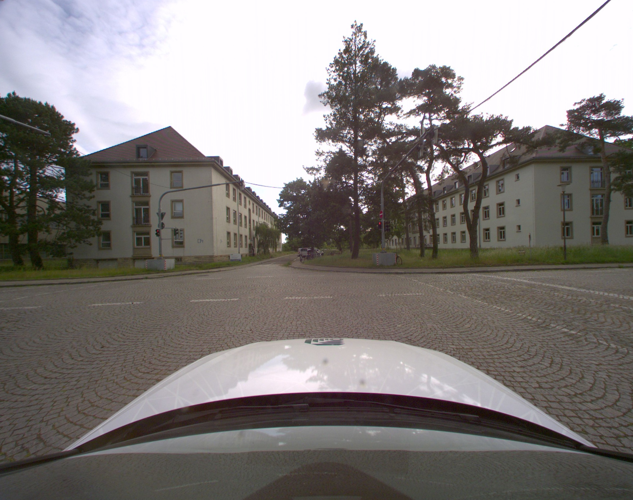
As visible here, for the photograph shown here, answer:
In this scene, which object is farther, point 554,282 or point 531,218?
point 531,218

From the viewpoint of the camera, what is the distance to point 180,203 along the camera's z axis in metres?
28.5

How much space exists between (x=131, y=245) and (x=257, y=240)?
2506cm

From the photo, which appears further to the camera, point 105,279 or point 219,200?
point 219,200

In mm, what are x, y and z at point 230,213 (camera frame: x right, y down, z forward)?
(-13165, -4981, 34617)

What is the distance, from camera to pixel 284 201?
38069 millimetres

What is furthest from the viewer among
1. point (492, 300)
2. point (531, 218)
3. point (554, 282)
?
point (531, 218)

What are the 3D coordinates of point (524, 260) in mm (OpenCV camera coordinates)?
(14243, 833, 16553)

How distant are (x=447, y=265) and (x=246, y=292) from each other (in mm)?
13756

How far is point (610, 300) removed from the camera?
20.5 ft

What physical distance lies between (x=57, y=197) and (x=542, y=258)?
4778 cm

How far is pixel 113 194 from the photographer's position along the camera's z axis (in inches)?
1092

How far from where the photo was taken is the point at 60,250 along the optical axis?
22450 millimetres

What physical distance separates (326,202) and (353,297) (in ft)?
54.2

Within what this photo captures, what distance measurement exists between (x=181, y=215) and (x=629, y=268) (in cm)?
4020

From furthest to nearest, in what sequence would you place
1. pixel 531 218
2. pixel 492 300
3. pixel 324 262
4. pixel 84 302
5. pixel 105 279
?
pixel 531 218 > pixel 324 262 > pixel 105 279 > pixel 84 302 > pixel 492 300

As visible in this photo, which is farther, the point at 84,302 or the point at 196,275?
the point at 196,275

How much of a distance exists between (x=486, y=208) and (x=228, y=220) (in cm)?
4061

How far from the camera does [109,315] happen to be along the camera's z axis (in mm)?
6039

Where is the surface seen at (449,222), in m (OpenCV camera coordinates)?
(26.31, -5.39, 48.55)

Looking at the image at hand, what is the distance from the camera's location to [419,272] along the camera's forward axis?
14.5m

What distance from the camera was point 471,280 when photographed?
10.2 meters

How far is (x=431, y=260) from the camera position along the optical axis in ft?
67.6
